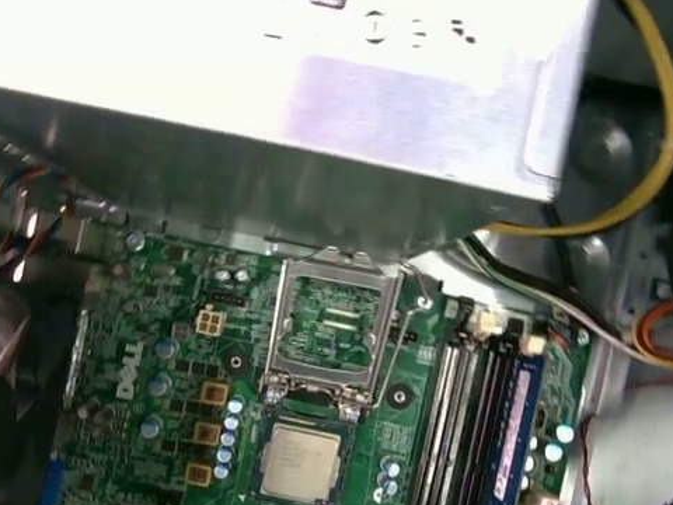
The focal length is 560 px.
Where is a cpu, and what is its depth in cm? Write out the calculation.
Position in the image: (299, 462)
Opposite edges: (264, 456), (336, 473)
Apparent size = sqrt((336 - 264)**2 + (473 - 456)**2) = 74 px
Actual size ~ 3.3 cm
Depth = focal length * actual size / apparent size = 560 * 3.3 / 74 = 25.0 cm
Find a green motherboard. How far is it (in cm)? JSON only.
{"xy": [159, 438], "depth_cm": 25.0}
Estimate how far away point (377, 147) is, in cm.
10.8
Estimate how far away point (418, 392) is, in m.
0.250
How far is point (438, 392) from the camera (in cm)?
24.7
